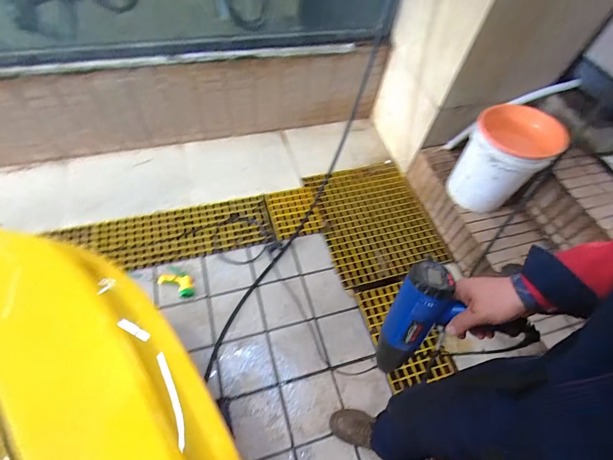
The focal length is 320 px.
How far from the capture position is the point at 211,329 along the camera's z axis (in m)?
1.34

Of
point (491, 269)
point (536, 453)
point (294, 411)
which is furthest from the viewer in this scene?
point (491, 269)

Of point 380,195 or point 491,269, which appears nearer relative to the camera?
point 491,269

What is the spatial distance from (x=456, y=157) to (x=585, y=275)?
4.509 ft

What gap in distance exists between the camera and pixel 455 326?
1.605 feet

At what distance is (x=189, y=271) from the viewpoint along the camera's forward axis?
1464 millimetres

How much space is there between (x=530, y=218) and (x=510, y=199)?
0.13 m

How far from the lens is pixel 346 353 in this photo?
132.3cm

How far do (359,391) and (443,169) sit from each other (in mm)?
1104

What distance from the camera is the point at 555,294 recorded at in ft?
1.38

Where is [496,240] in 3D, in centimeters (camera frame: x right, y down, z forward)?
(82.7, 4.6, 140.9)

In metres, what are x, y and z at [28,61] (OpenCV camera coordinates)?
(-1.234, -0.747, 1.440)

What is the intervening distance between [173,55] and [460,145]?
1480 millimetres

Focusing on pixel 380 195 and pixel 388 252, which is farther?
pixel 380 195

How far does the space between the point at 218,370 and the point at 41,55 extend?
157.5 centimetres

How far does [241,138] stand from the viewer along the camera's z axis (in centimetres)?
196.5

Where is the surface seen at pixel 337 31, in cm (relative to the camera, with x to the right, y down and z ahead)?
(14.2, -89.7, 146.6)

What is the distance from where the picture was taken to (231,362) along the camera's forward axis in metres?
1.29

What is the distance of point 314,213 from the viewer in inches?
67.40

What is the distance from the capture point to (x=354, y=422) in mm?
1149

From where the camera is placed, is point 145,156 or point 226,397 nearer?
point 226,397

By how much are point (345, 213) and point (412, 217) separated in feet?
1.16

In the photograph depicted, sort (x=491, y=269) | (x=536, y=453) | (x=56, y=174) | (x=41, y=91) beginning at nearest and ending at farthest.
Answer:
(x=536, y=453) < (x=491, y=269) < (x=41, y=91) < (x=56, y=174)
